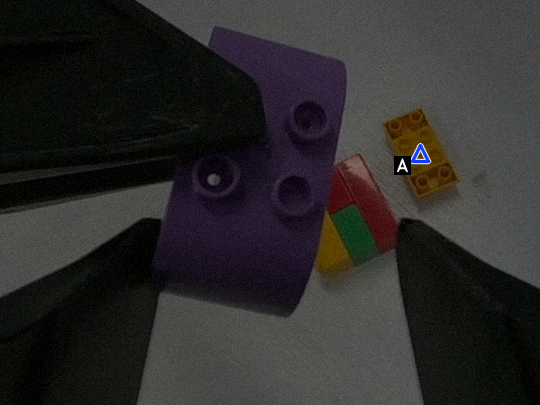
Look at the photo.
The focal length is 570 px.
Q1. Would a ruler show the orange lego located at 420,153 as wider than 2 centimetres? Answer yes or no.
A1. yes

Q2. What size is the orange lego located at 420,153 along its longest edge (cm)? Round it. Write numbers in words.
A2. six centimetres

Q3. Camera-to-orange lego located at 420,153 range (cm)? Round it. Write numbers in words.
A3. forty centimetres

